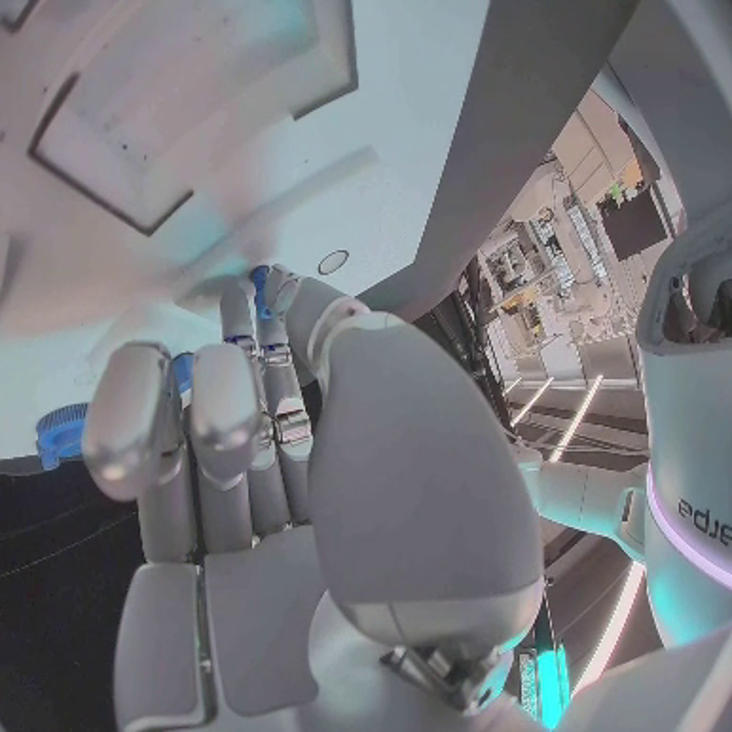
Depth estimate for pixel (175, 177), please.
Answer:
4.6 cm
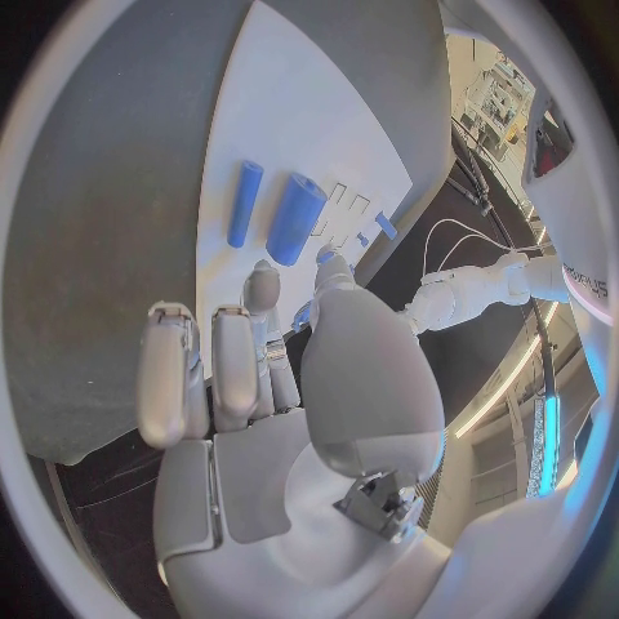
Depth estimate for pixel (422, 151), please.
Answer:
22.6 cm
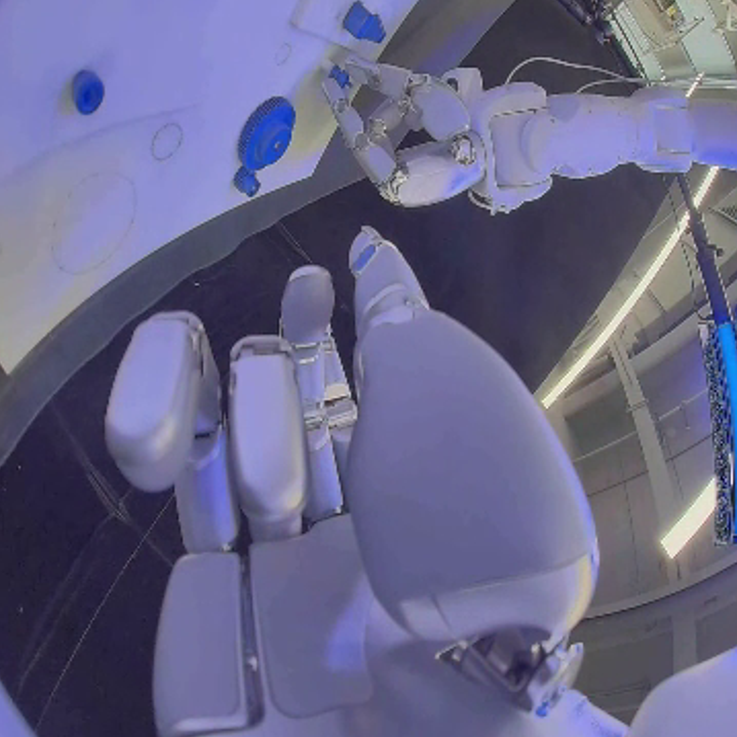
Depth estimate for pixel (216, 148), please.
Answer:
18.1 cm
